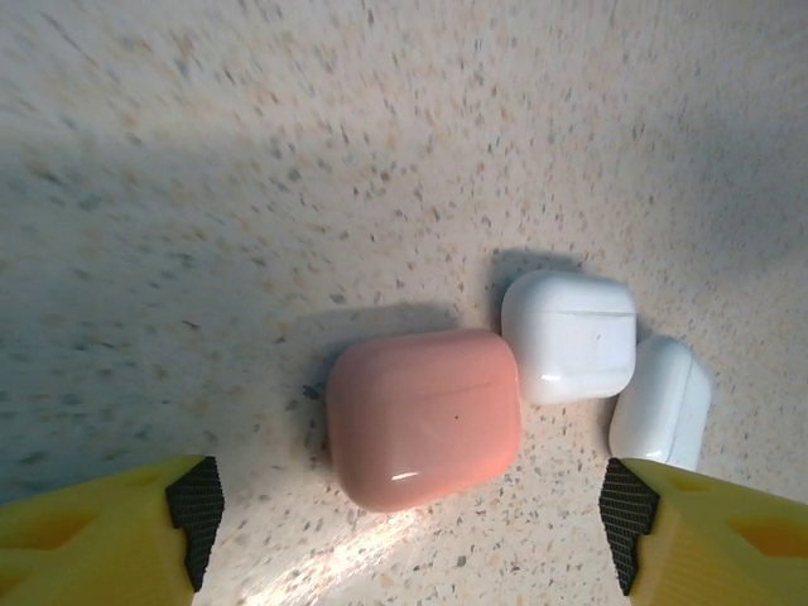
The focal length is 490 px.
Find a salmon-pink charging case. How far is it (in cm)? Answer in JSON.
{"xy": [424, 426], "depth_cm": 12.3}
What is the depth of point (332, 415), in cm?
12.2
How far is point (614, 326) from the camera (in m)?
0.171
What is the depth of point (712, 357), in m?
0.252
